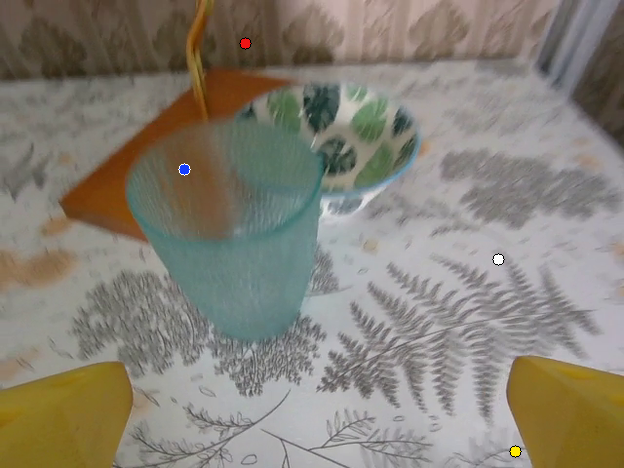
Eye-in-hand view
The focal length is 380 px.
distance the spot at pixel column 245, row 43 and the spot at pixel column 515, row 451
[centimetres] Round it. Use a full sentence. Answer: The distance separating the spot at pixel column 245, row 43 and the spot at pixel column 515, row 451 is roughly 43 centimetres.
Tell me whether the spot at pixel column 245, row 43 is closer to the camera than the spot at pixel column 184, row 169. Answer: nope
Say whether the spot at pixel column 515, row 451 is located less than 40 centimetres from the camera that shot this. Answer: yep
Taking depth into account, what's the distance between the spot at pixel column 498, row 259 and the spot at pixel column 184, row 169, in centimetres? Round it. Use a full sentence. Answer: The direct distance between the spot at pixel column 498, row 259 and the spot at pixel column 184, row 169 works out to 20 centimetres.
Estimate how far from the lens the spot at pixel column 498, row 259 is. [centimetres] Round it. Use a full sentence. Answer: In this image, the depth of the spot at pixel column 498, row 259 is roughly 24 centimetres.
